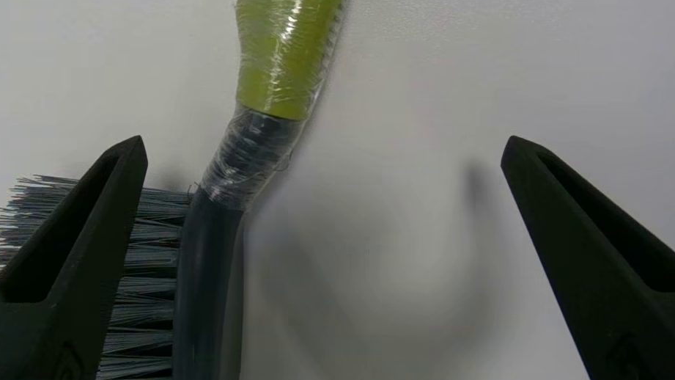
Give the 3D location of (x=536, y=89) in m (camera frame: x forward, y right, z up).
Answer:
(0.150, 0.061, 0.031)

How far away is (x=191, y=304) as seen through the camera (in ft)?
0.443

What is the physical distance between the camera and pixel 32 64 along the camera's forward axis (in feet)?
0.514

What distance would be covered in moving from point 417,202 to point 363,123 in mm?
33

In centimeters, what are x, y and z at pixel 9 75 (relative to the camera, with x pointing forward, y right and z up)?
(15.8, -11.9, 4.1)

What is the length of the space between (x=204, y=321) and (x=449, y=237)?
0.087 metres

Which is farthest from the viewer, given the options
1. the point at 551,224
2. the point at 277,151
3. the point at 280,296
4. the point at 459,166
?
the point at 280,296

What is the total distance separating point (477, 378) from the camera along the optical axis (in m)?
0.188

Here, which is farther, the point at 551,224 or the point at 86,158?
the point at 86,158

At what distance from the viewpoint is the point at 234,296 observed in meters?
0.158

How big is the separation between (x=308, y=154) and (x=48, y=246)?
0.307 feet

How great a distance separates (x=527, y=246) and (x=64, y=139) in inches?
6.68

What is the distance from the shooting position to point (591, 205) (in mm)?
99

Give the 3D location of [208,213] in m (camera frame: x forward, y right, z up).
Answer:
(0.133, -0.037, -0.007)

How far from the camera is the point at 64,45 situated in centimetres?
15.4

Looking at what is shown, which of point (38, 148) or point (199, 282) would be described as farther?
point (38, 148)

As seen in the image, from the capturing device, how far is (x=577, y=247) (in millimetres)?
95

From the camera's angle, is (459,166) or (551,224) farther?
(459,166)

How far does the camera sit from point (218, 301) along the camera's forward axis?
139mm

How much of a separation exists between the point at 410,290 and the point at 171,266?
0.087m

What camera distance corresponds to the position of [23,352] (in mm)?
61

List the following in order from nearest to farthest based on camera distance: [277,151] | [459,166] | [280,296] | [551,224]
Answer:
[551,224] → [277,151] → [459,166] → [280,296]

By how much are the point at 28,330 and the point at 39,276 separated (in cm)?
1.6
